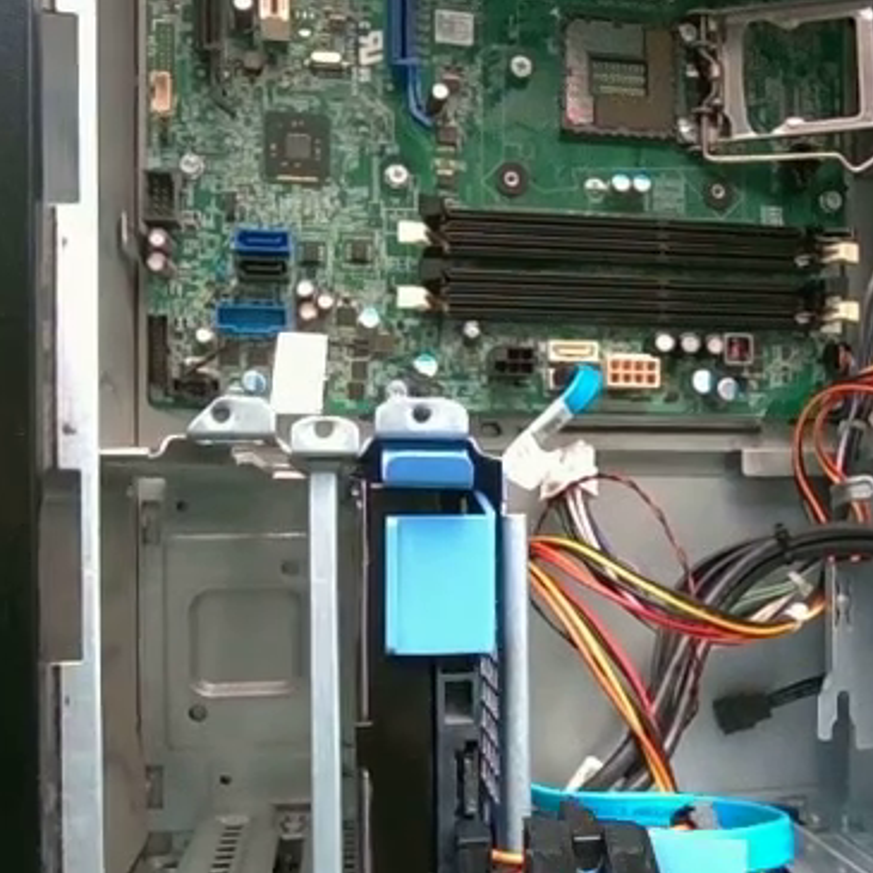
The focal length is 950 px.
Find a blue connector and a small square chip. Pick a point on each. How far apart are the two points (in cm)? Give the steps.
Blue connector: pixel (237, 319), depth: about 30.2 cm
Small square chip: pixel (295, 132), depth: about 30.8 cm
Offset in the image plane: about 6.4 cm
Depth offset = 30.8 - 30.2 = 0.6 cm
Distance = sqrt(offset in the image plane^2 + depth offset^2) = sqrt(6.4^2 + 0.6^2) = 6.4 cm
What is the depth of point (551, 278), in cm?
31.8
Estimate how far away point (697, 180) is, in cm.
33.4
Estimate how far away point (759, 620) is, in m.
0.280
